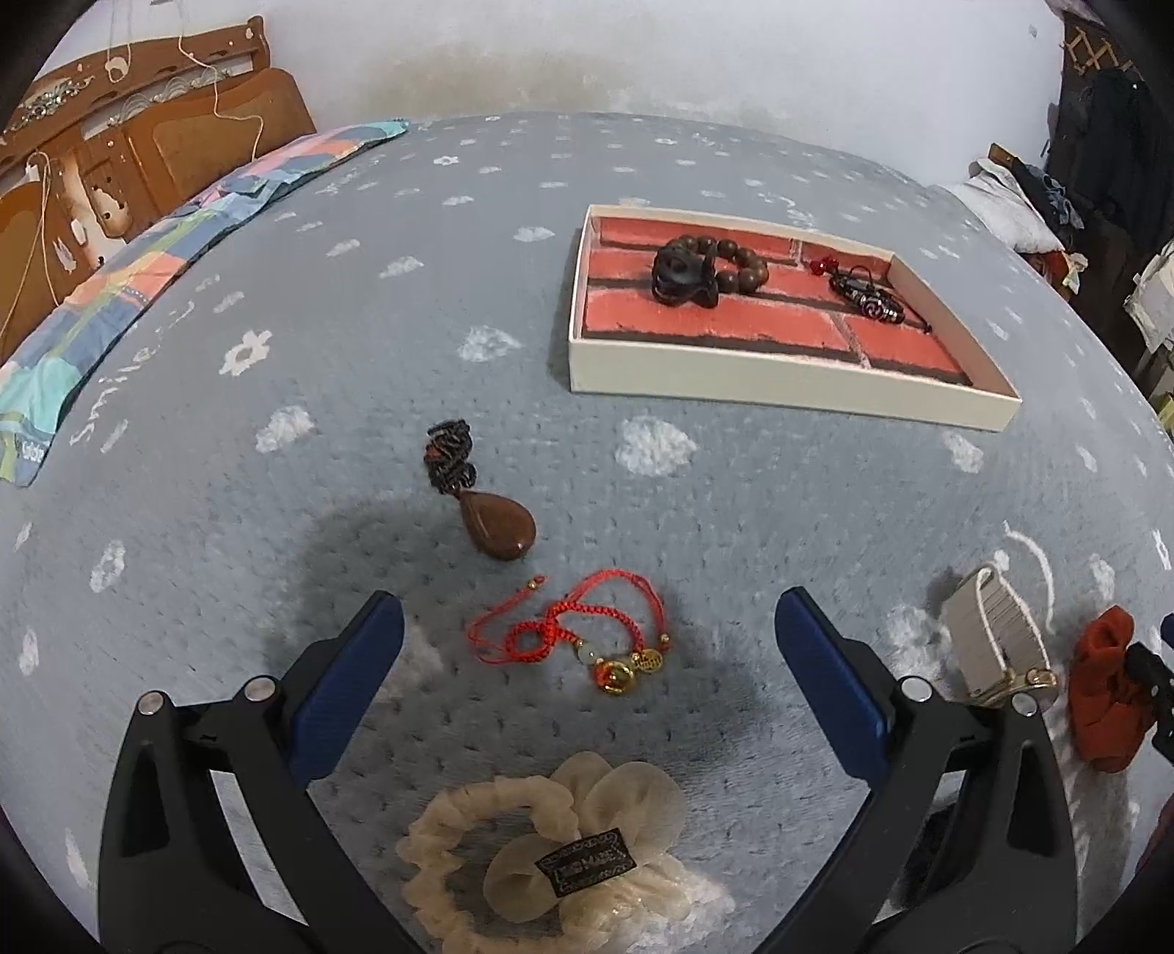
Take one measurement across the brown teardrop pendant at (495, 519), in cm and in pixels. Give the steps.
True span ≈ 2.5 cm
Edge pixels: (485, 553), (503, 497)
Span in the image = √((503 − 485)² + (553 − 497)²) = 59 px
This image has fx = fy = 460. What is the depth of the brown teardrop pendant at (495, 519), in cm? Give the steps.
Depth = focal length × true span ÷ span in the image = 460 × 2.5 ÷ 59 = 19.5 cm
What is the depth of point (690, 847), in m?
0.10
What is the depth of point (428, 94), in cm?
102.0
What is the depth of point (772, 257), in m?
0.39
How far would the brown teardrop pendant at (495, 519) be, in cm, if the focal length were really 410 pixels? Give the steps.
Depth = focal length × true span ÷ span in the image = 410 × 2.5 ÷ 59 = 17.4 cm
